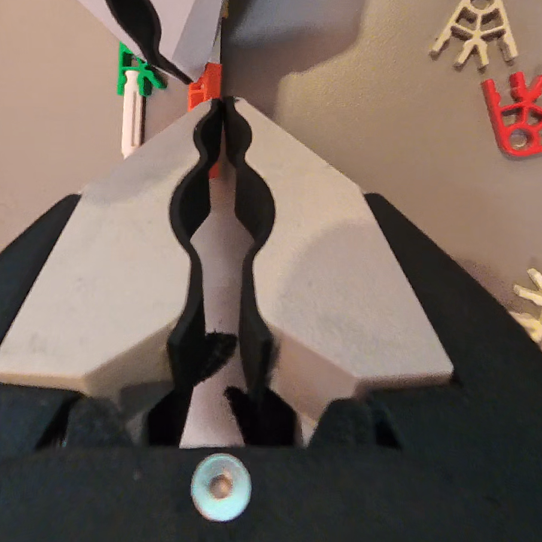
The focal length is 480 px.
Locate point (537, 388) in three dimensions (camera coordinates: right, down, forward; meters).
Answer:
(0.033, 0.013, 0.071)

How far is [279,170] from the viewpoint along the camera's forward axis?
0.328 feet

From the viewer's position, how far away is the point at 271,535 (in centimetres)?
5.4

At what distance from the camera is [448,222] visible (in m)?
0.153

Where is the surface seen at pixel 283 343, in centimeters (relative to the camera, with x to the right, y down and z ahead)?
(0.1, 0.9, 7.3)

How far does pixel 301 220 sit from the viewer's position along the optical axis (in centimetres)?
9.0

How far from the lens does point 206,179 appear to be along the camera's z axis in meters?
0.104

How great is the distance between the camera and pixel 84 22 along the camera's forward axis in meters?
0.151

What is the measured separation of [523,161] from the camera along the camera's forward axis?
145 mm

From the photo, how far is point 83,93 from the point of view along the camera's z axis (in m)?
0.158

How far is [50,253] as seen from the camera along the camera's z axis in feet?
0.262
